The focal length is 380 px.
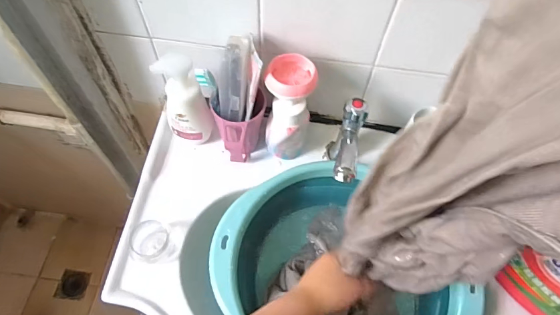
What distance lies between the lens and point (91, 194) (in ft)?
4.687

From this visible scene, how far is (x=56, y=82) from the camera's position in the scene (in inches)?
22.45

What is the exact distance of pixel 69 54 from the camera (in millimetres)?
513

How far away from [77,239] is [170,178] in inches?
39.26

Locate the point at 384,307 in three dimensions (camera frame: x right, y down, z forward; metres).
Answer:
(0.126, 0.181, 0.457)

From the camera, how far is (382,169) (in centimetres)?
34.4

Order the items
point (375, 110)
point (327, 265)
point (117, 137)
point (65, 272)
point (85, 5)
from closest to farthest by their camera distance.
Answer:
point (327, 265), point (85, 5), point (375, 110), point (117, 137), point (65, 272)

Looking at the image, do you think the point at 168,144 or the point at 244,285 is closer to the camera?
the point at 244,285

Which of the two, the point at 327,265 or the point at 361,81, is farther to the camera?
the point at 361,81

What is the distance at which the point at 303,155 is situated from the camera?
61.6 centimetres

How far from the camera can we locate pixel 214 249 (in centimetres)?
49.1

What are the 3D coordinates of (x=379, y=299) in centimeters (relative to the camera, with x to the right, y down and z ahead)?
(11.8, 16.8, 44.7)

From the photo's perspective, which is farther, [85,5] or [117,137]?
[117,137]

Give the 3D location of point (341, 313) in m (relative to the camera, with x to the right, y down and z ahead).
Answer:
(0.072, 0.182, 0.441)

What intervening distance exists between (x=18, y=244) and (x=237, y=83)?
126.9cm

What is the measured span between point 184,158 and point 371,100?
1.001 feet

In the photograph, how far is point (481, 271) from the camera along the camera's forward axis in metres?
0.278

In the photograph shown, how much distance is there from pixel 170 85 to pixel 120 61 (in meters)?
0.137

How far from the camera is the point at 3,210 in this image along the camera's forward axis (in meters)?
1.357

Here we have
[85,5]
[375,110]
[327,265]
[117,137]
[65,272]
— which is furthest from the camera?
[65,272]

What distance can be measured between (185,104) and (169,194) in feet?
0.490

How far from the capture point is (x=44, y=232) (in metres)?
1.364

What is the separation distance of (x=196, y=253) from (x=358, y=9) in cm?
38.3
